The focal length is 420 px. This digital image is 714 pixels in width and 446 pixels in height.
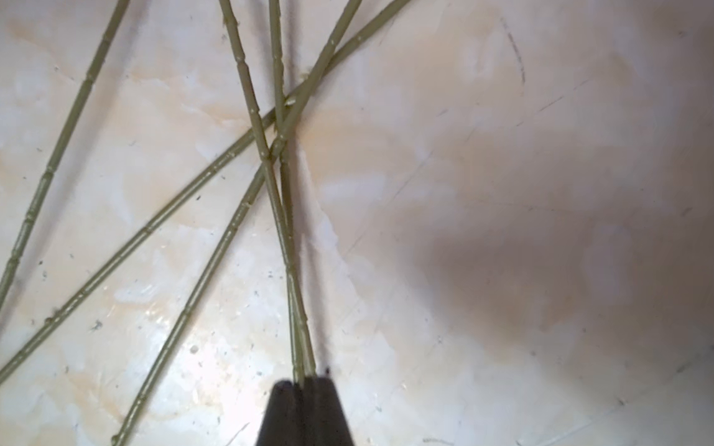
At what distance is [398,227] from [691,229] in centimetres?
9.5

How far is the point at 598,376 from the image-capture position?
160mm

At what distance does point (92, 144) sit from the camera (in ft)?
0.527

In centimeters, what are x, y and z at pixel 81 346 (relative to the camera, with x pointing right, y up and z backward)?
(-11.4, -4.7, -16.4)

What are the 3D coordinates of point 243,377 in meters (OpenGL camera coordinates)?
(-0.044, -0.055, -0.163)

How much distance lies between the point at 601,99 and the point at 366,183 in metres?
0.086

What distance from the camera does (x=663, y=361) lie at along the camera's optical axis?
0.523ft

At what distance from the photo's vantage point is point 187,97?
159 mm

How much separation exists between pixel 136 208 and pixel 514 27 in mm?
160

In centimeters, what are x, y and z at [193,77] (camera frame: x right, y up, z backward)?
(-6.7, 5.6, -15.9)

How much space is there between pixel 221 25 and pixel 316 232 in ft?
0.286

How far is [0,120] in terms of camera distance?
0.529 feet

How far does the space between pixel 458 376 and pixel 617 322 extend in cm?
5.5

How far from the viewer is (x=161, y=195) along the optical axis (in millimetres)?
161

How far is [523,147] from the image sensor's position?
0.516 feet

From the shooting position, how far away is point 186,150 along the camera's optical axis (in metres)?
0.160

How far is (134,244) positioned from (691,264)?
0.657 feet

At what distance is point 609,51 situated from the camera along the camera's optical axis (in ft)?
0.510
